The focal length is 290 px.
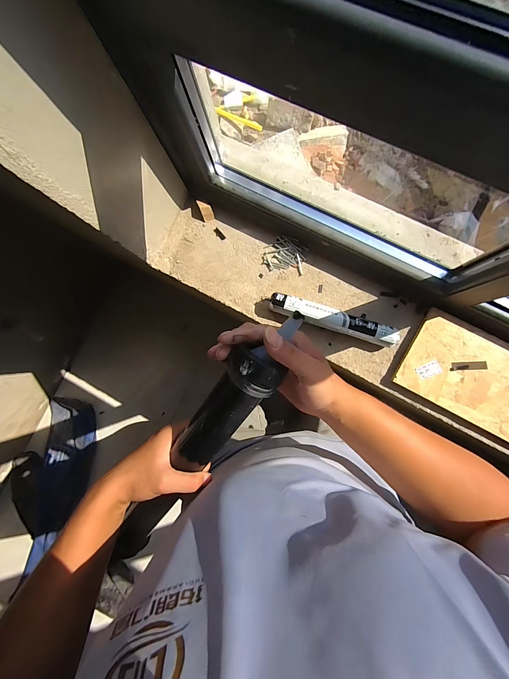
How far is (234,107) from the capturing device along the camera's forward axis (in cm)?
154.1

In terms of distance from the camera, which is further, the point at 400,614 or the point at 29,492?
the point at 29,492

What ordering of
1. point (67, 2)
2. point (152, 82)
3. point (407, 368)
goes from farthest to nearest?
point (407, 368) → point (152, 82) → point (67, 2)

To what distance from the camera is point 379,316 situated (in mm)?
670

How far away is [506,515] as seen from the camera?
0.303m

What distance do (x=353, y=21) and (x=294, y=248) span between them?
1.503ft

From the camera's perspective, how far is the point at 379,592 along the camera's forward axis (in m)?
0.182

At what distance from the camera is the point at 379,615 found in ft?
0.559

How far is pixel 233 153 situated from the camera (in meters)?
0.703

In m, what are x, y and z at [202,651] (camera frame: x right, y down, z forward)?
(-0.031, 0.186, 0.172)

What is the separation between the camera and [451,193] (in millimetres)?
1529

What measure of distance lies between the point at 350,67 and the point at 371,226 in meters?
0.454

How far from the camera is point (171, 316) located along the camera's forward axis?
2.199 metres

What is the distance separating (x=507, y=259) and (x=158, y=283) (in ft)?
6.485

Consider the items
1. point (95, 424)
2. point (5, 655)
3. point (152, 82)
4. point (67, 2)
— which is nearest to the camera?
point (5, 655)

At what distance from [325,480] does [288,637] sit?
0.163m

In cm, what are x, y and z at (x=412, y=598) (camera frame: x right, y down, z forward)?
(9.7, 15.8, 17.7)

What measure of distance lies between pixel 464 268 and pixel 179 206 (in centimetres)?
64.8

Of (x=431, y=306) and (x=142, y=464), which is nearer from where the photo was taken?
(x=142, y=464)

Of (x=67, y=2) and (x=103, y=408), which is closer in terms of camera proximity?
(x=67, y=2)

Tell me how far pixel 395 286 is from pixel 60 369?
1.620 m

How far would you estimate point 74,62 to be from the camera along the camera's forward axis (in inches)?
14.12

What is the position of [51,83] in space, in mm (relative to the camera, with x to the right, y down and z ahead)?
(-244, -308, 348)
